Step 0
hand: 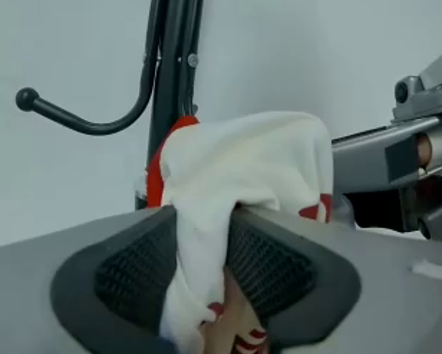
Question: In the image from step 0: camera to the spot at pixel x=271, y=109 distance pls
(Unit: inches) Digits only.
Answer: 22.7

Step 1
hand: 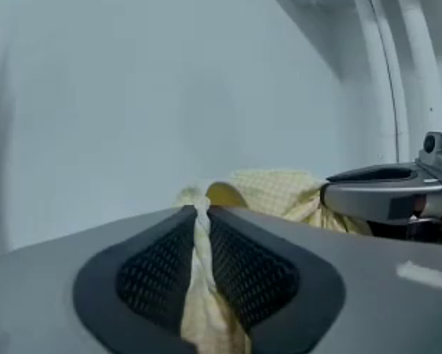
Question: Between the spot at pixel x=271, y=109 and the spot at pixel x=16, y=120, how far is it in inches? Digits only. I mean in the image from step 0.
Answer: 30.1

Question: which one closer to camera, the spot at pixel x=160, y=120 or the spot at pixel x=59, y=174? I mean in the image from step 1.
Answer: spot at pixel x=59, y=174

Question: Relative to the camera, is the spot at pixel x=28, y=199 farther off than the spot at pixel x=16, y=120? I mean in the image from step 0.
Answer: yes

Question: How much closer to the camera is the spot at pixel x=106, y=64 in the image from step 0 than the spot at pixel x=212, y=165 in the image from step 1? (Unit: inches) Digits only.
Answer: 11.4

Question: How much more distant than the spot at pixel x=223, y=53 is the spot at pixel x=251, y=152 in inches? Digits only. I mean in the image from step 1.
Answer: 4.7

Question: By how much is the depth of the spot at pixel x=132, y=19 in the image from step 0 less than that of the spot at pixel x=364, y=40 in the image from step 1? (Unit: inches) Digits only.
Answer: 12.6

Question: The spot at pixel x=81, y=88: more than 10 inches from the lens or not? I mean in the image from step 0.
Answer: yes

